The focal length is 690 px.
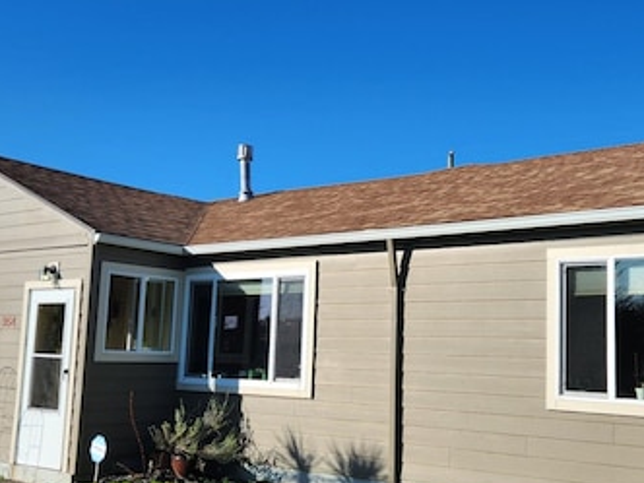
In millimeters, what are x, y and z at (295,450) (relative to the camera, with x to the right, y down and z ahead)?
(-333, 2831, 9254)

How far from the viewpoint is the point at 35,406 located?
10088mm

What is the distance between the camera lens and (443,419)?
7.96m

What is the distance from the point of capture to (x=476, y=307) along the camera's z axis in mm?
7879

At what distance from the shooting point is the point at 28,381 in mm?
10222

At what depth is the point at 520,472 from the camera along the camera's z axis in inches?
283

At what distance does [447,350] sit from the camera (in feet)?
26.4

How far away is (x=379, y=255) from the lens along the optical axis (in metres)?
8.95

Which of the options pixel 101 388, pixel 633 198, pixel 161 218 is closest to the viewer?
pixel 633 198

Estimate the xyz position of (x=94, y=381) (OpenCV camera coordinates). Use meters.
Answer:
(-3.08, 1.92, 9.65)

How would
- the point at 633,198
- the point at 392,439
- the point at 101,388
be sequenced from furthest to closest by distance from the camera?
1. the point at 101,388
2. the point at 392,439
3. the point at 633,198

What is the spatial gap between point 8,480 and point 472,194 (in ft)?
25.0

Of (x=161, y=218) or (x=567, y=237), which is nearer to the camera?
(x=567, y=237)

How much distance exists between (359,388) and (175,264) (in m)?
3.91

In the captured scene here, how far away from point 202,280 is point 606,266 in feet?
20.5

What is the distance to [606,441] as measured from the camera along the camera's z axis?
21.7 ft

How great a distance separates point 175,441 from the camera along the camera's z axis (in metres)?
9.37

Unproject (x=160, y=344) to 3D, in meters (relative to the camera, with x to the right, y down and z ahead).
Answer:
(-2.44, 1.58, 10.74)

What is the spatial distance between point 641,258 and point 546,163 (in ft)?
10.9

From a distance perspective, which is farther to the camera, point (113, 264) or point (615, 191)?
point (113, 264)

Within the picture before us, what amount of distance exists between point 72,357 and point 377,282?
4338 mm

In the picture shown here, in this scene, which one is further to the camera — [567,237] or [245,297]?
[245,297]

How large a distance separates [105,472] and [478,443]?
5184 mm
